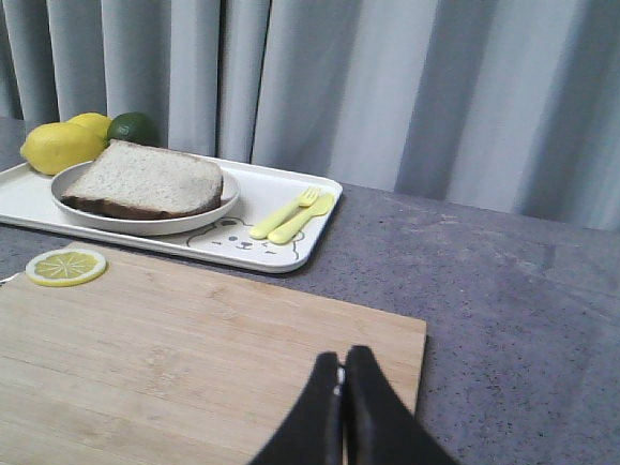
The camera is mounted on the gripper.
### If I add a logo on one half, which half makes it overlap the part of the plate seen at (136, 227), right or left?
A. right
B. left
B

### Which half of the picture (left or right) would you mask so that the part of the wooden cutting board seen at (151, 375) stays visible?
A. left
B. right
B

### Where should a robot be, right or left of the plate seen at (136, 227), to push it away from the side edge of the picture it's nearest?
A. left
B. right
A

